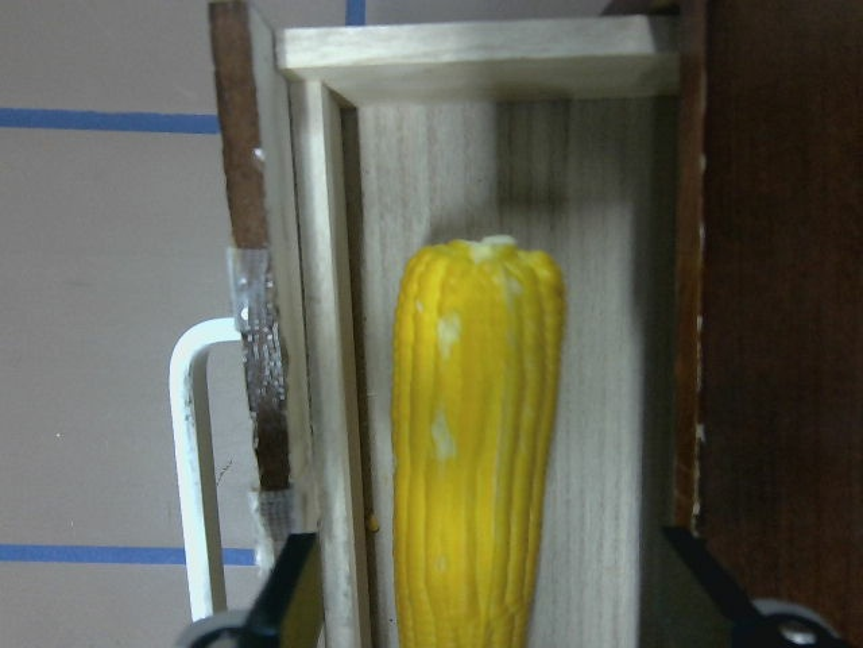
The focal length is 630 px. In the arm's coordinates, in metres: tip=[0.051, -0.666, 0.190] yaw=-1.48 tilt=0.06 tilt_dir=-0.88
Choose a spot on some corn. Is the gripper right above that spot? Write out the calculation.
Corn: at (480, 304)
Spot straight below the gripper: (472, 512)
Gap right in the image ~ 0.004 m
Gap up in the image ~ 0.063 m
Image right, in the arm's axes = (cos(yaw), sin(yaw)) = (cos(-1.48), sin(-1.48)) = (0.091, -0.996)
Image up, in the arm's axes = (-sin(yaw), cos(yaw)) = (0.996, 0.091)
Move = gap right * image right + gap up * image up = 0.004 * (0.091, -0.996) + 0.063 * (0.996, 0.091) = (0.063, 0.002) m
New position = tip + move = (0.051, -0.666) + (0.063, 0.002) = (0.114, -0.664) m
Length of the move = sqrt(0.063**2 + 0.002**2) = 0.063 m
Lined up (within 0.02 m)? 0.063 >= 0.02, so no
